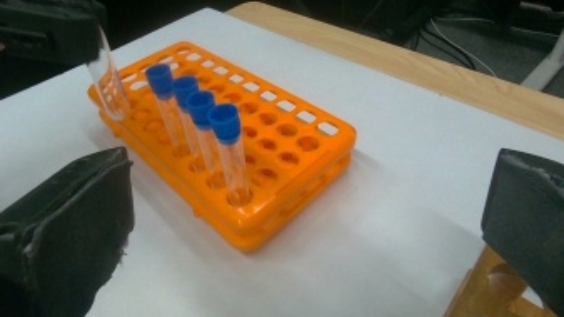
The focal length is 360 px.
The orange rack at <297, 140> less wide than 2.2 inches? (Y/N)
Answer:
N.
